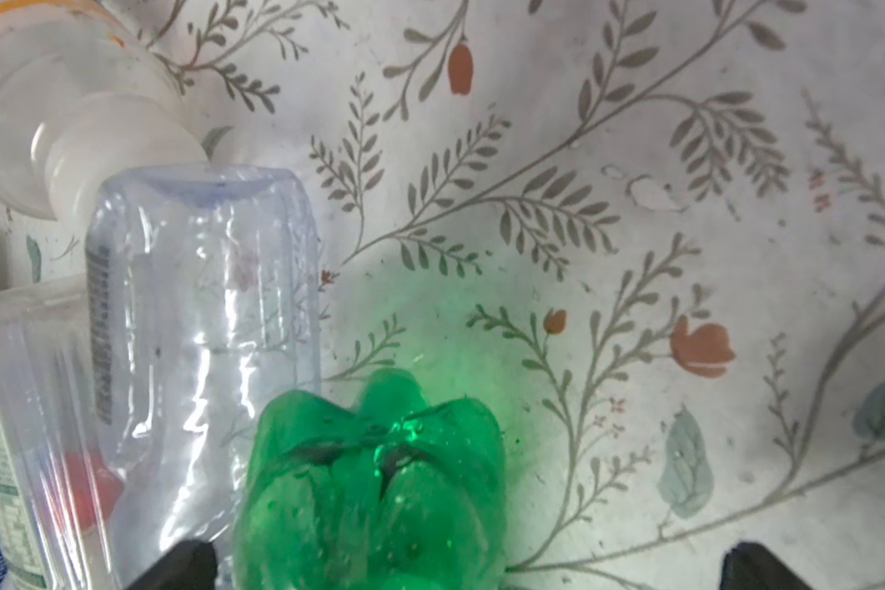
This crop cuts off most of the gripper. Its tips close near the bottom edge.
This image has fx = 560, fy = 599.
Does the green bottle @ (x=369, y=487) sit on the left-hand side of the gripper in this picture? yes
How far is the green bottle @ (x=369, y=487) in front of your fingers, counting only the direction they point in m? 0.019 meters
